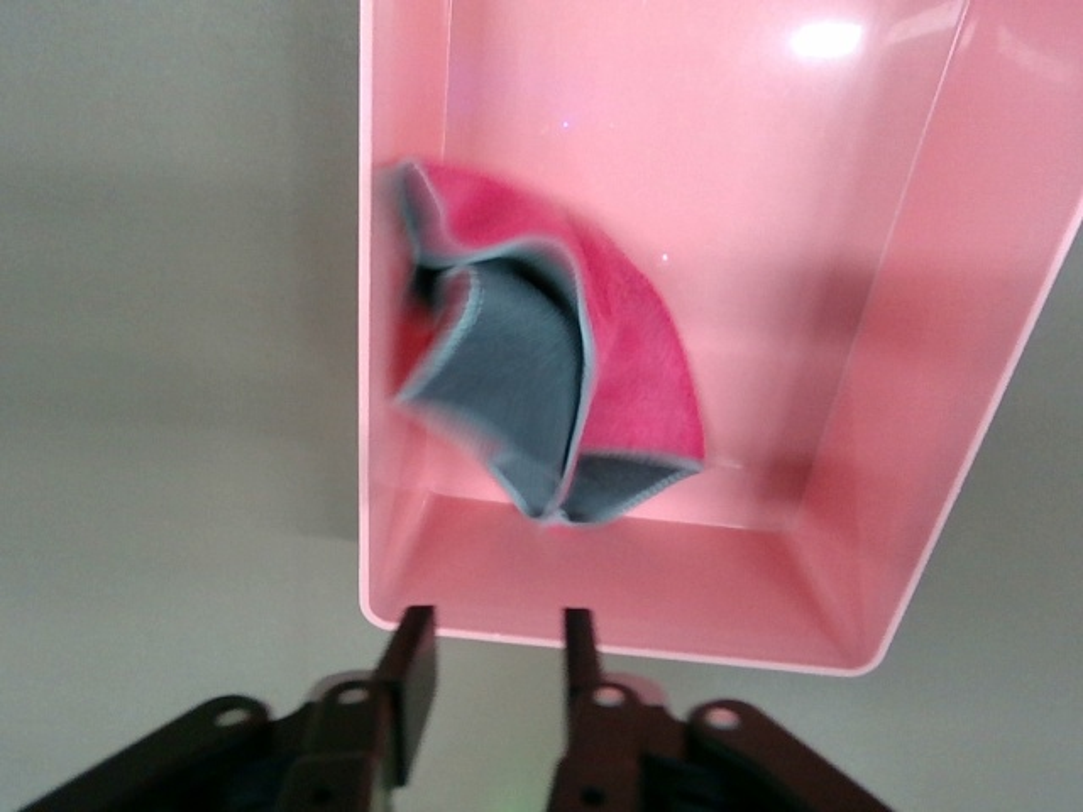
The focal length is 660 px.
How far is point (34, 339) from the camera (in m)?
0.342
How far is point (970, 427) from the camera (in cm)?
24.2
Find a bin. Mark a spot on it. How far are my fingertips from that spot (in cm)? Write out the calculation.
Where the fingertips would meet: at (502, 647), depth: about 16.4 cm
Bin: at (948, 339), depth: about 26.0 cm
Forward = object depth - fingertip depth = 26.0 - 16.4 = 9.6 cm
Right of the fingertips: about 17.2 cm
Down from the fingertips: about -8.8 cm
Straight-line distance = sqrt(forward^2 + right^2 + down^2) = sqrt(9.6^2 + 17.2^2 + (-8.8)^2) = 21.6 cm
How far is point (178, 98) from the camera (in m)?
0.291
